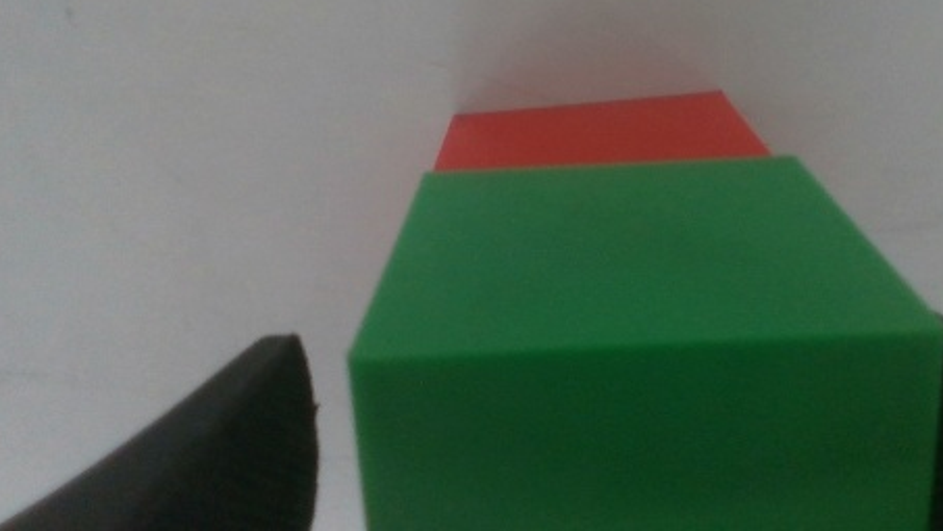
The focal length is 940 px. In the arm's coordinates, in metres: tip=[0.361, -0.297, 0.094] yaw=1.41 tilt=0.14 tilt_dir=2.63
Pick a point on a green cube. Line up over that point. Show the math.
Green cube: at (648, 352)
Going straight down, the gripper lands at: (592, 233)
Offset right in the picture ≈ 0.001 m
Offset up in the picture ≈ 0.020 m (measured in the arm's xy plane; from this camera angle, the point appears below the landing spot)
Picture right, in the arm's axes = (cos(yaw), sin(yaw)) = (cos(1.41), sin(1.41)) = (0.160, 0.987)
Picture up, in the arm's axes = (-sin(yaw), cos(yaw)) = (-0.987, 0.160)
Move = offset right × picture right + offset up × picture up = 0.001 × (0.160, 0.987) + 0.020 × (-0.987, 0.160) = (-0.020, 0.004) m
New position = tip + move = (0.361, -0.297) + (-0.020, 0.004) = (0.341, -0.293) m
Distance to move = √((-0.020)² + 0.004²) = 0.02040 m
Lined up already (within 0.02 m)? 0.02040 ≥ 0.02, so no
